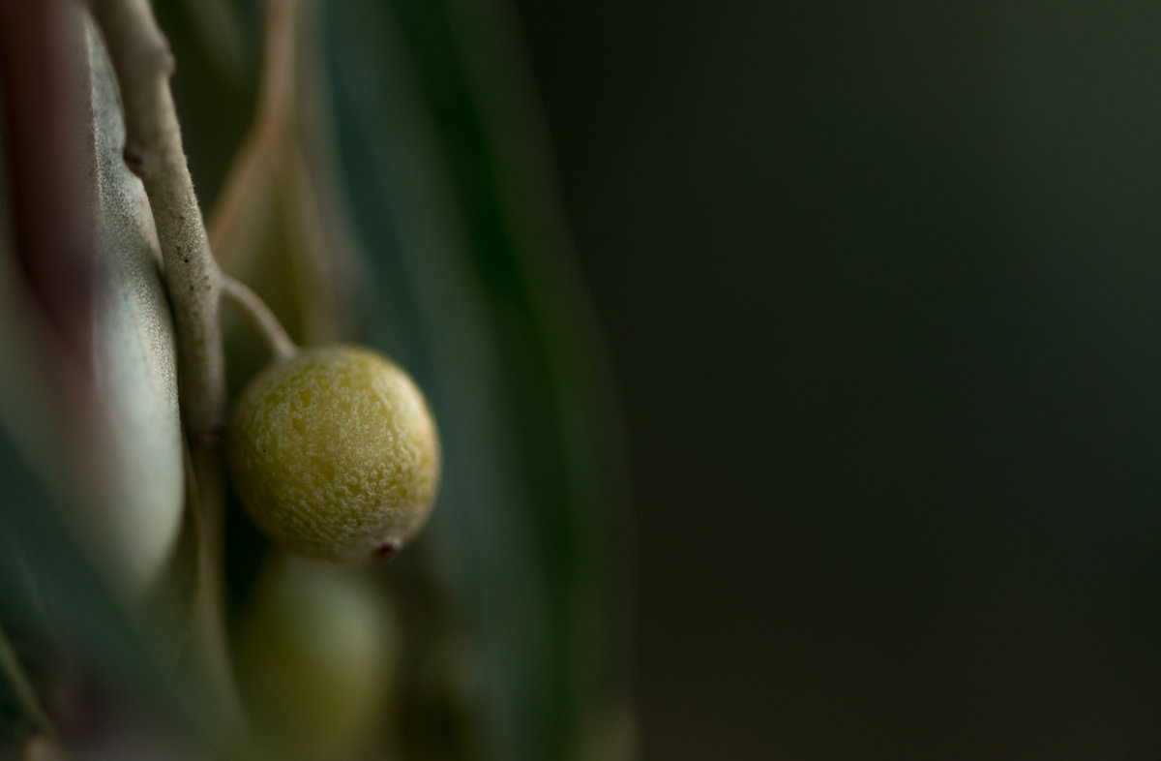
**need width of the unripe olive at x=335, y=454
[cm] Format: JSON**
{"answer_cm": 1.1}

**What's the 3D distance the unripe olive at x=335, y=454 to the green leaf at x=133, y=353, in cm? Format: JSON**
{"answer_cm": 1.3}

